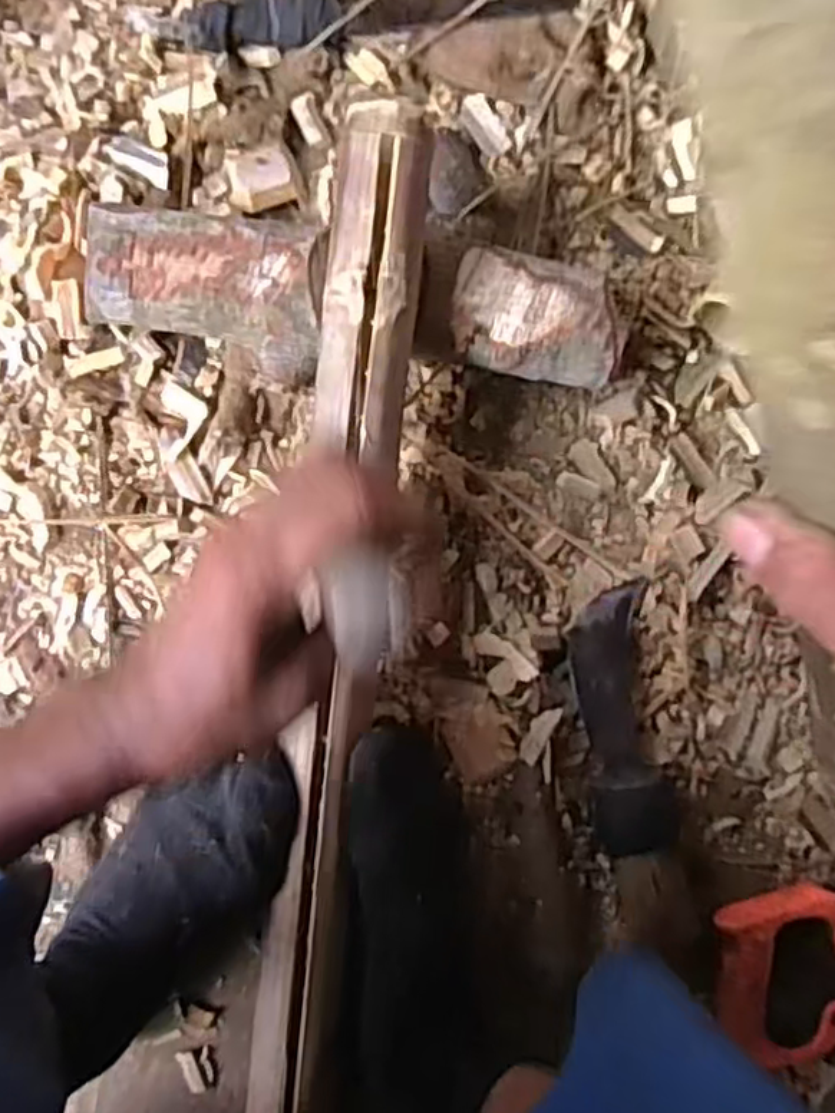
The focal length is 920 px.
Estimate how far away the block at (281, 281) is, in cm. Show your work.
Edges: (86, 277), (620, 343)
Physical size: about 33.8 cm
Size in the image = sqrt((620 - 86)^2 + (343 - 277)^2) = 538 px
Distance from the camera = focal length * physical size / size in the image = 920 * 33.8 / 538 = 57.8 cm
